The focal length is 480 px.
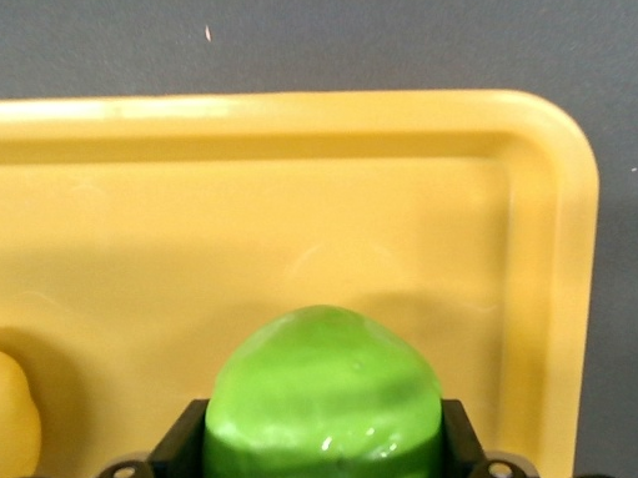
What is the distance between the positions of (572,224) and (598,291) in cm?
5.1

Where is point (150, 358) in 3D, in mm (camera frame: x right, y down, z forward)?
(-77, 55, 224)

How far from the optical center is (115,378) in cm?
22.8

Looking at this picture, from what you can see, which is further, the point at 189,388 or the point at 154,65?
the point at 189,388

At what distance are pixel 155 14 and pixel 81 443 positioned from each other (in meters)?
0.199

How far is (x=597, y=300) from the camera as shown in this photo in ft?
0.673

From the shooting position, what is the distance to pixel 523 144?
6.93 inches

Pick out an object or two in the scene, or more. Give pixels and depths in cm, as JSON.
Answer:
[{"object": "apple", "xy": [320, 434], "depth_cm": 11.9}]

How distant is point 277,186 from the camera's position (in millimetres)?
206

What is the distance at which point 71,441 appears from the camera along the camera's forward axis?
0.773 feet

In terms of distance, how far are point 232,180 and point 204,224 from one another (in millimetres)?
23

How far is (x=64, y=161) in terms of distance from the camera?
21.1 centimetres

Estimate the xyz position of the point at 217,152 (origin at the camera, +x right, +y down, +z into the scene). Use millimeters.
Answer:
(-41, -35, 203)

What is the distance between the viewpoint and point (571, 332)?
0.179 meters

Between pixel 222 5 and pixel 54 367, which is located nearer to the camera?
pixel 222 5

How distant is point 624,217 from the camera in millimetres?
198

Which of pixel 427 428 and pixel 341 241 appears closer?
pixel 427 428

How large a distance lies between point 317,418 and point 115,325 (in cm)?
13.7
